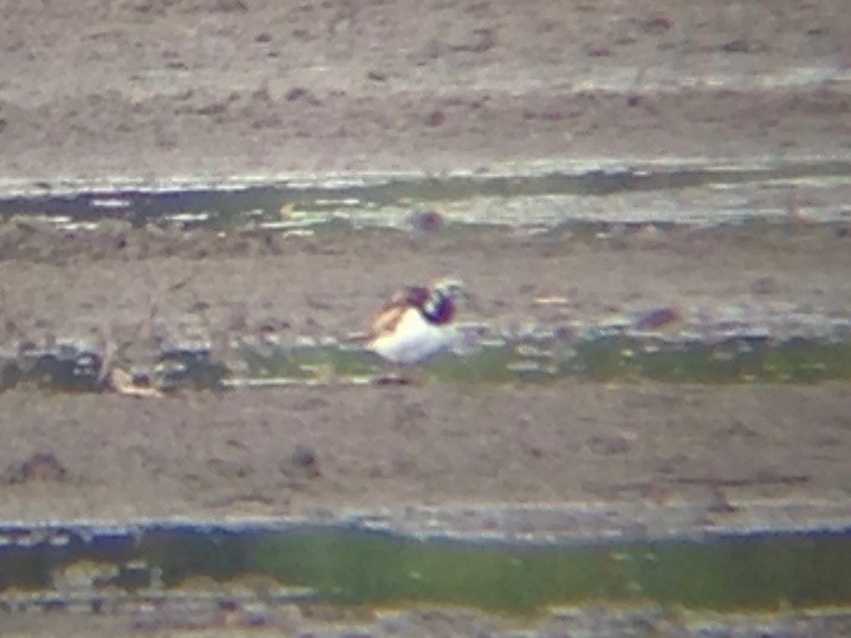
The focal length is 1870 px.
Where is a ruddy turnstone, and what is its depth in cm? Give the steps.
Pixel: (417, 321)
Edges: (377, 353), (463, 285)
Span in the image = √((463 − 377)² + (353 − 285)²) = 110 px
Real span ≈ 17.0 cm
Distance from the camera = focal length × real span ÷ span in the image = 1870 × 17.0 ÷ 110 = 289.0 cm
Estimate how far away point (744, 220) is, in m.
2.889
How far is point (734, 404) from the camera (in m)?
2.912
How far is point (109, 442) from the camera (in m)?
2.928
